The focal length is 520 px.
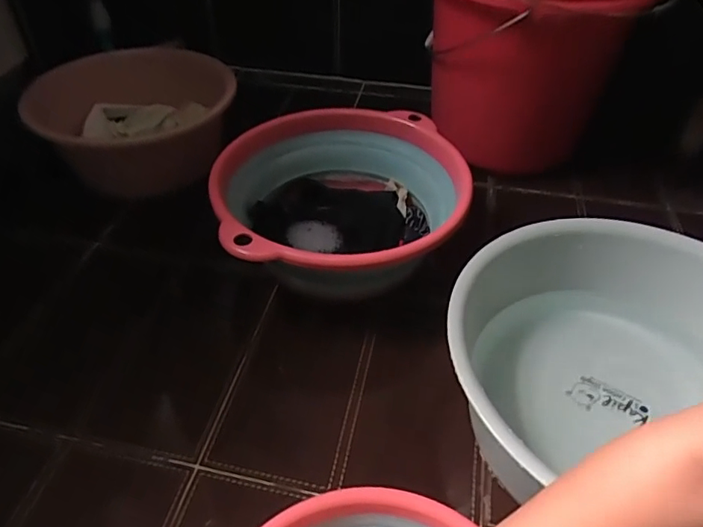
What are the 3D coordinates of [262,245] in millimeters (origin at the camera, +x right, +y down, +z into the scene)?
(-105, -22, 610)

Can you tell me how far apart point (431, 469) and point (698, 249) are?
1.454ft

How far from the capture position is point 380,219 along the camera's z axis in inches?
31.12

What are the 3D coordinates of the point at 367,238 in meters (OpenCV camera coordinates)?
(0.023, -0.037, 0.772)

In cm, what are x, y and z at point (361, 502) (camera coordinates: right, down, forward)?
(0.8, 20.2, 43.7)

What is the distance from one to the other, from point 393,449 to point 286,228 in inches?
14.08

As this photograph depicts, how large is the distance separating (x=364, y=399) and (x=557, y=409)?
25.8 cm

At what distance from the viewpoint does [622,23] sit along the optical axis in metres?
0.76

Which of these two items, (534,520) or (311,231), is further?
(311,231)

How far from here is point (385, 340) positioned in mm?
738

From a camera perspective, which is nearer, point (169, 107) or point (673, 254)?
point (673, 254)

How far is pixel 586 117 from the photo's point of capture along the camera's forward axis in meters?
1.00

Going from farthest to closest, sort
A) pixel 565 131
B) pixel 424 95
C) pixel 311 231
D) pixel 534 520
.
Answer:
pixel 424 95, pixel 565 131, pixel 311 231, pixel 534 520

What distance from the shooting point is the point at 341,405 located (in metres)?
0.77

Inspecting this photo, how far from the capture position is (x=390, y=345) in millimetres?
740

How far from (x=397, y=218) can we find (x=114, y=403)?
2.048ft

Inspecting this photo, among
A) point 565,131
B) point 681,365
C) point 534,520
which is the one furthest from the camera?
point 565,131

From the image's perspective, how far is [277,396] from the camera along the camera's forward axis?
76.6cm

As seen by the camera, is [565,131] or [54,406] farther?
[565,131]

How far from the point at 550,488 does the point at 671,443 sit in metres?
0.08

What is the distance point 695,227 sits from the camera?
0.87 metres

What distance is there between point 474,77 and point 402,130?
16.8cm

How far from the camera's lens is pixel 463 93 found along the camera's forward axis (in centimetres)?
93.4
